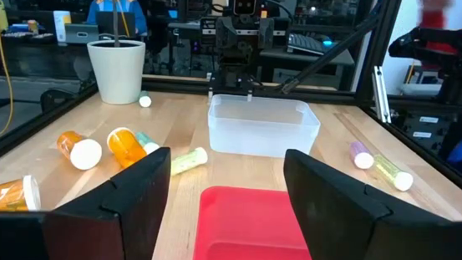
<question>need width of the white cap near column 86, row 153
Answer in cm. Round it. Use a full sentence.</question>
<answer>For the white cap near column 86, row 153, the width is 4 centimeters.</answer>
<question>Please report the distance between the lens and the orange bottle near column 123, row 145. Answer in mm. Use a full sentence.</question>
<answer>The orange bottle near column 123, row 145 lies at roughly 417 millimeters from the camera.</answer>
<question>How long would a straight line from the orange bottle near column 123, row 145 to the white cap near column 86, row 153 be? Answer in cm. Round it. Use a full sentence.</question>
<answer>Measured in 3D, the distance from the orange bottle near column 123, row 145 to the white cap near column 86, row 153 is 5 centimeters.</answer>
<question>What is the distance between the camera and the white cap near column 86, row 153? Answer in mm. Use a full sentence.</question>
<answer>The z-distance from the camera to the white cap near column 86, row 153 is 400 millimeters.</answer>
